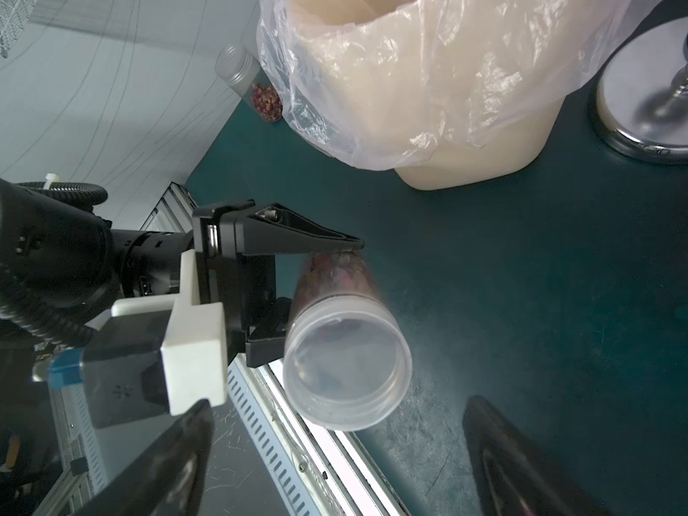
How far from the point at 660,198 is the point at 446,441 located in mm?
333

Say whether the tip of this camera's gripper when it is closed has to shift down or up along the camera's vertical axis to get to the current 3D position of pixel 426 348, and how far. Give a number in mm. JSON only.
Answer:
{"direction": "down", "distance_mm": 59}

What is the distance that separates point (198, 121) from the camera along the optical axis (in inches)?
24.25

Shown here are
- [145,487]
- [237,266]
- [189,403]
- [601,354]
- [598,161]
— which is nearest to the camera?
[145,487]

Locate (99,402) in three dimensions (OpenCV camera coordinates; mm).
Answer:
(-93, 51, 109)

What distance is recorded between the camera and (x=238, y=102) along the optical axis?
648mm

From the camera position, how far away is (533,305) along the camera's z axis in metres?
0.335

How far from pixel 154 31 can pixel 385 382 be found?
2.144ft

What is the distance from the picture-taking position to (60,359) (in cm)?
11.2

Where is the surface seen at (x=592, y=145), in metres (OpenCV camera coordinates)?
(0.290, -0.122, 0.343)

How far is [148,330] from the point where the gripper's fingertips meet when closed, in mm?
84

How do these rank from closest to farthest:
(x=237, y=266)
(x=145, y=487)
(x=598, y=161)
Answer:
1. (x=145, y=487)
2. (x=237, y=266)
3. (x=598, y=161)

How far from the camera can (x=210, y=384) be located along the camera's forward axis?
11.5 cm

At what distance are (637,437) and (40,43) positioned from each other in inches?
33.94

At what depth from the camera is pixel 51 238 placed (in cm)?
14.6

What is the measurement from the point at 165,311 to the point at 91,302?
0.089 meters

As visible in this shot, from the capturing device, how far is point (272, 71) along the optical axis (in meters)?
0.259

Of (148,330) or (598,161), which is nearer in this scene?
(148,330)

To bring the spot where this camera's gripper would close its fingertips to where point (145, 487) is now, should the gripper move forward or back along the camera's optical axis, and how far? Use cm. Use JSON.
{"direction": "back", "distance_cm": 2.8}

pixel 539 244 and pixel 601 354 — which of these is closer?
pixel 601 354

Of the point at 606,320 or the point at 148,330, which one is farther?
the point at 606,320

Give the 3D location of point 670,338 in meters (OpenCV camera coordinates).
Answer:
(0.310, 0.072, 0.284)

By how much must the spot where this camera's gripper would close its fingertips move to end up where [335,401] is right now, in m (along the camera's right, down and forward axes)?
(-0.002, 0.013, 0.038)

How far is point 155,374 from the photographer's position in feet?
0.359

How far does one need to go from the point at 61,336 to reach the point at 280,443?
0.382 m

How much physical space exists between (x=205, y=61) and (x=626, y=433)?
2.643ft

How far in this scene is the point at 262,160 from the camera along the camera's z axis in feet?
1.880
